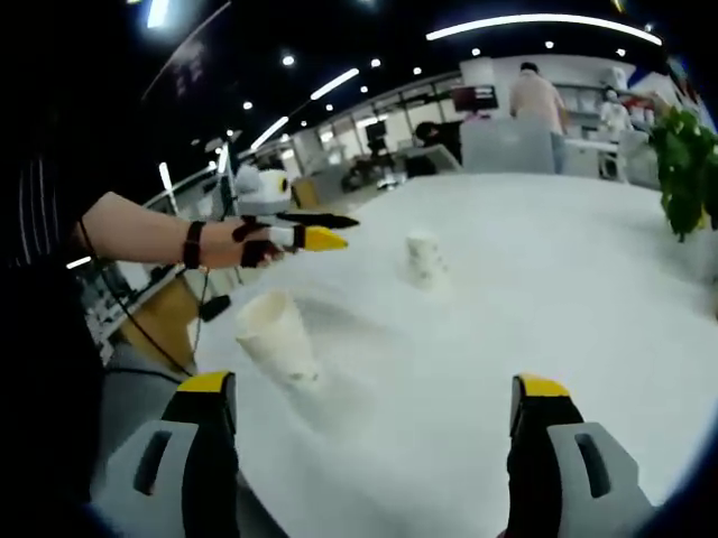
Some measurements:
Prompt: What's the range from the camera to the surface at (247, 395) (cm)?
Response: 26.6

Prompt: Which is further off, the surface at (443, 211) or the surface at (518, 288)?
Response: surface at (443, 211)

Prompt: Is the surface at (364, 74) less than 1000 cm from the camera? Write 1 for yes and 0 for no.
Response: 1

